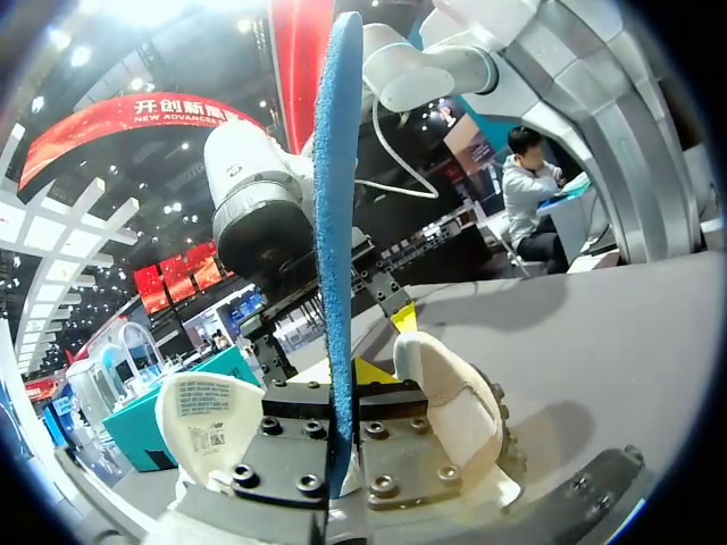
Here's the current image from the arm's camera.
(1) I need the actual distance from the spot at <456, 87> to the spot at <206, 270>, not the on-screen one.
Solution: 682.3 cm
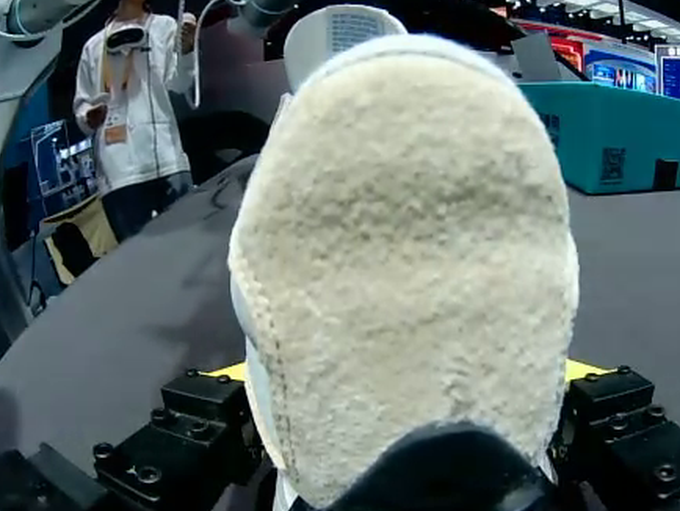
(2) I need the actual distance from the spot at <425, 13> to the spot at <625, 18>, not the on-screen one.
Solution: 588.1 cm
